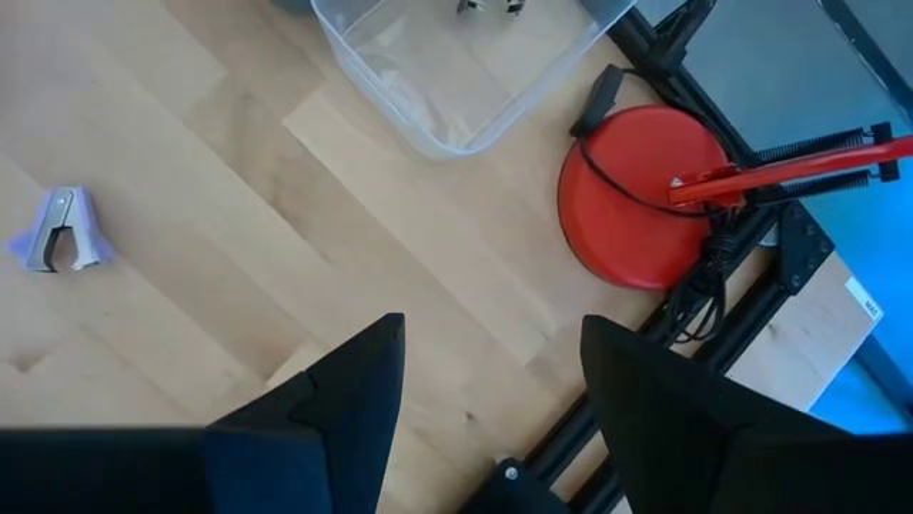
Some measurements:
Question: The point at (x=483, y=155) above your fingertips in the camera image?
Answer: Yes.

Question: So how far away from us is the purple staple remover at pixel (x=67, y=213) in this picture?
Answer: 29.0 cm.

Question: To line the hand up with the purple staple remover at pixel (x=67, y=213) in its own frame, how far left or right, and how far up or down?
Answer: 25.5 cm left, 2.1 cm down.

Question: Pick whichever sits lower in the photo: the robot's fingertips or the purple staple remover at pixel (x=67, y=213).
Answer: The robot's fingertips.

